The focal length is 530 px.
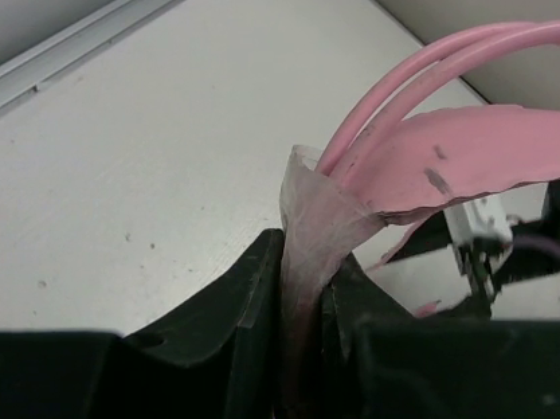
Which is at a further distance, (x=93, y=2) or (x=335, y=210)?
(x=93, y=2)

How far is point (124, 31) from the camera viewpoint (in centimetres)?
67.3

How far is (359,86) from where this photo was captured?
0.750 metres

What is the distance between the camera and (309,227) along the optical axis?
0.112 meters

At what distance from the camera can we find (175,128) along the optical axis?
0.628 metres

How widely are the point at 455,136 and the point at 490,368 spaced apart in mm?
95

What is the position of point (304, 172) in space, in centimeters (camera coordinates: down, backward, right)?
(-0.9, -12.2, 0.6)

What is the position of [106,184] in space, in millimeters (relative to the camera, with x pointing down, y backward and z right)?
(-27, -576, -184)

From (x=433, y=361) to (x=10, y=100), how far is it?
2.137 ft

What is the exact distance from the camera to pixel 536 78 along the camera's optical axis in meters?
0.830

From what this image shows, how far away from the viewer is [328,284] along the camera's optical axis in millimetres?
101

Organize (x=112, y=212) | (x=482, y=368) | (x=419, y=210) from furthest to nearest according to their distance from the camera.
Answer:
(x=112, y=212), (x=419, y=210), (x=482, y=368)

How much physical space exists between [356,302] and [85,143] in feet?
1.807

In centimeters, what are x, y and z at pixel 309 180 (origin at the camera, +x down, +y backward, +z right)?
(-0.7, -11.8, 0.7)

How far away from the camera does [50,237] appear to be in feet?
1.767

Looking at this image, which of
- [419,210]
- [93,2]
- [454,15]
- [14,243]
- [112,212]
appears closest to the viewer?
[419,210]

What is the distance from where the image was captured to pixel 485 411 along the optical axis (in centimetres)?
3.0

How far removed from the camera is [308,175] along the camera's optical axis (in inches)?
4.71

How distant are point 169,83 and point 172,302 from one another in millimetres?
268

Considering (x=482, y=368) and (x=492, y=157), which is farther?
(x=492, y=157)

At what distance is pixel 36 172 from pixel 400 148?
0.518 metres

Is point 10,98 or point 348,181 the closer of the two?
point 348,181

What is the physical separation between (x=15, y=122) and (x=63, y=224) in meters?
0.125
